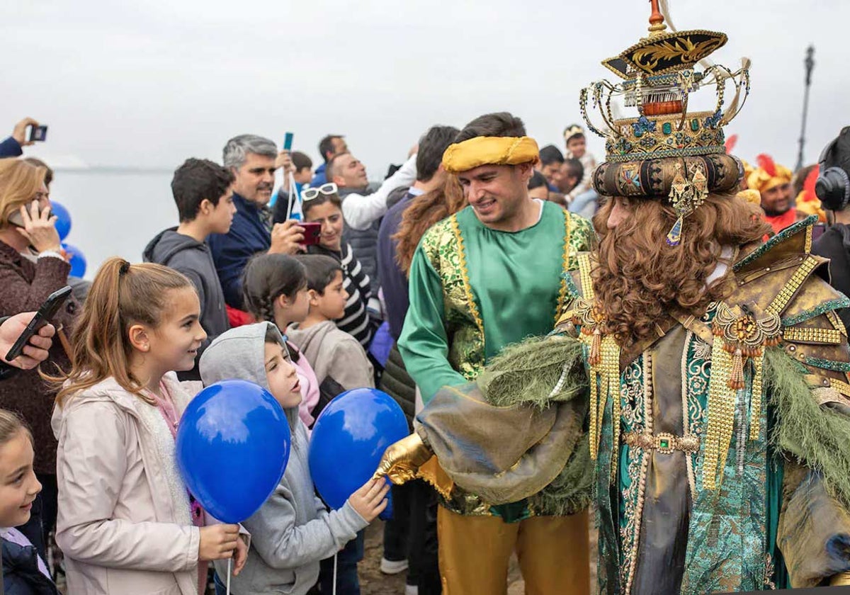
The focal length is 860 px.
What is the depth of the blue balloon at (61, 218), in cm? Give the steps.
Edges: (54, 201), (65, 239)
Physical size ≈ 26.7 cm
Size in the image = √((65 − 54)² + (239 − 201)²) = 40 px
Distance from the camera = focal length × physical size / size in the image = 860 × 26.7 / 40 = 574.0 cm
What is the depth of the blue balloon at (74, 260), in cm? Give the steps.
Edges: (71, 244), (79, 278)
Physical size ≈ 25.0 cm
Size in the image = √((79 − 71)² + (278 − 244)²) = 35 px
Distance from the camera = focal length × physical size / size in the image = 860 × 25.0 / 35 = 614.3 cm
